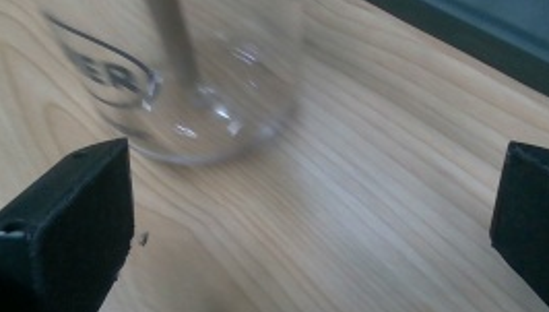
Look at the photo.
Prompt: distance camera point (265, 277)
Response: 12.9cm

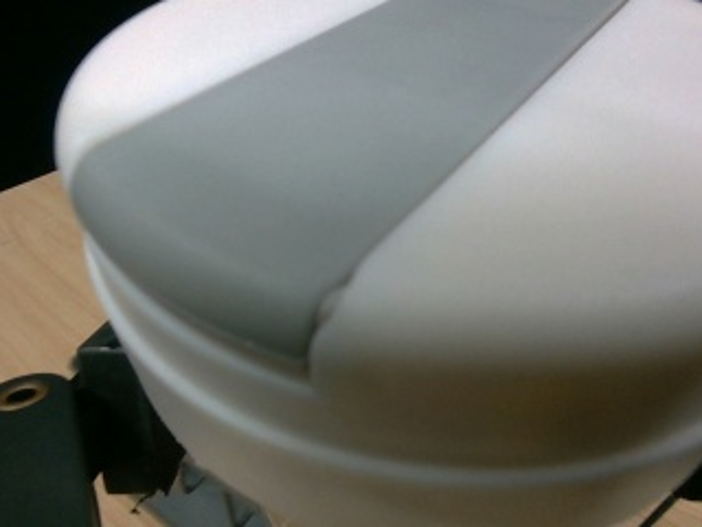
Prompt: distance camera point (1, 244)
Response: 40.0cm

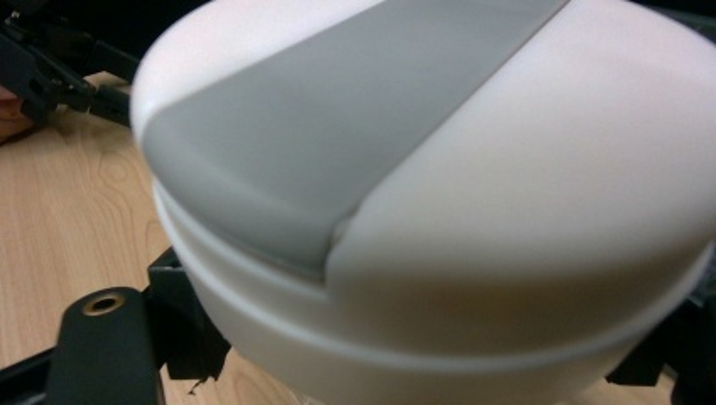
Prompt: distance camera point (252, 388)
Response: 15.4cm

